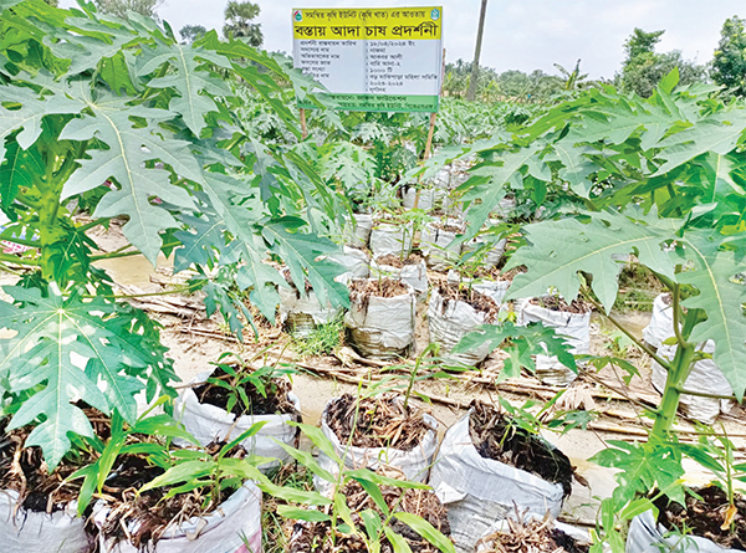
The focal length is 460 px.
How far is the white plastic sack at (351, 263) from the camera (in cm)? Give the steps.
Edges: (342, 247), (369, 275)
Physical span ~ 26.1 cm
Span in the image = sqrt((369 - 342)**2 + (275 - 247)**2) = 39 px
Depth = focal length * physical span / span in the image = 460 * 26.1 / 39 = 307.8 cm
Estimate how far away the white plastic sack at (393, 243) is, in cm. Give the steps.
Edges: (369, 240), (411, 240)
Physical span ~ 34.7 cm
Span in the image = 411 - 369 = 42 px
Depth = focal length * physical span / span in the image = 460 * 34.7 / 42 = 380.0 cm
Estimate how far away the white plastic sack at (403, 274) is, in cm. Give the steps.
Edges: (370, 275), (426, 275)
Physical span ~ 37.2 cm
Span in the image = 426 - 370 = 56 px
Depth = focal length * physical span / span in the image = 460 * 37.2 / 56 = 305.6 cm
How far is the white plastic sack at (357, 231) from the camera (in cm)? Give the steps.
Edges: (358, 213), (359, 248)
Physical span ~ 29.4 cm
Span in the image = sqrt((359 - 358)**2 + (248 - 213)**2) = 35 px
Depth = focal length * physical span / span in the image = 460 * 29.4 / 35 = 386.4 cm
